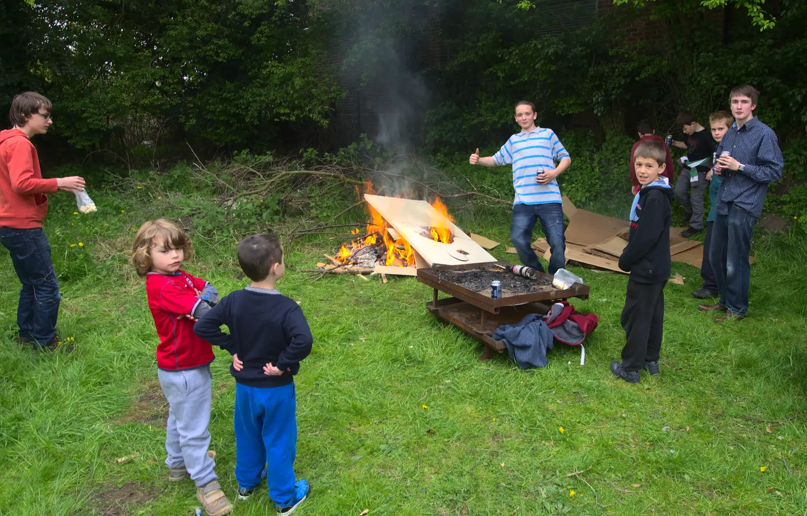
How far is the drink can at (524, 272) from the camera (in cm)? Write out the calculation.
Opposite edges: (511, 268), (537, 277)
Real span ≈ 25.1 cm
Apparent span = sqrt((537 - 511)^2 + (277 - 268)^2) = 28 px
Focal length ≈ 570 px
Distance from the camera = focal length * real span / apparent span = 570 * 25.1 / 28 = 511.0 cm
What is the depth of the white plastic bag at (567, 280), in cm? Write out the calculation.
Opposite edges: (552, 281), (583, 280)
Real span ≈ 26.0 cm
Apparent span = sqrt((583 - 552)^2 + (281 - 280)^2) = 31 px
Distance from the camera = focal length * real span / apparent span = 570 * 26.0 / 31 = 478.1 cm
